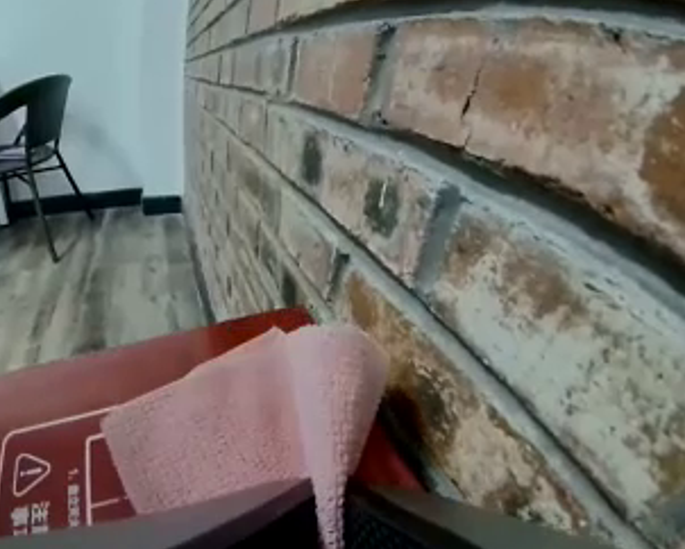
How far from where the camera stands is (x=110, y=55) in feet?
4.006

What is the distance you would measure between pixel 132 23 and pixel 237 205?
1.455 meters

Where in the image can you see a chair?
(21, 132)

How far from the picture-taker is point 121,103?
1.349 meters

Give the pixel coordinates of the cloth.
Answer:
(246, 418)

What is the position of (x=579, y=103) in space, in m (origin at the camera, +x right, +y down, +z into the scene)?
(0.062, -0.047, 0.077)

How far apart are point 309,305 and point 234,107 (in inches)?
12.64

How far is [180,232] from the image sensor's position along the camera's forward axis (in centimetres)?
147.3

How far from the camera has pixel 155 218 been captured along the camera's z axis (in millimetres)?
1555

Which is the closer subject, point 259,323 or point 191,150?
point 259,323

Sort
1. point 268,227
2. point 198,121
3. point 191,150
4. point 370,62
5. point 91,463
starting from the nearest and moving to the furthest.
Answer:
point 91,463, point 370,62, point 268,227, point 198,121, point 191,150

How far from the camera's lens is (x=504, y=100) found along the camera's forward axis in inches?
3.82

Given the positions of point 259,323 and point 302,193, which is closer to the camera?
point 259,323

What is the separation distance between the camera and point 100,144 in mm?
1409

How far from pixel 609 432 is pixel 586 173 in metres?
0.069

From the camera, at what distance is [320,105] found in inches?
8.21

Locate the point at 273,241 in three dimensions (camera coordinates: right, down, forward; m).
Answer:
(-0.065, -0.032, 0.321)

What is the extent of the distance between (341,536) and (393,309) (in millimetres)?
100

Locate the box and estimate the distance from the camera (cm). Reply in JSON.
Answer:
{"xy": [44, 441], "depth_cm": 10.2}

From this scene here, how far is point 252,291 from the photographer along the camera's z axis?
0.429 m
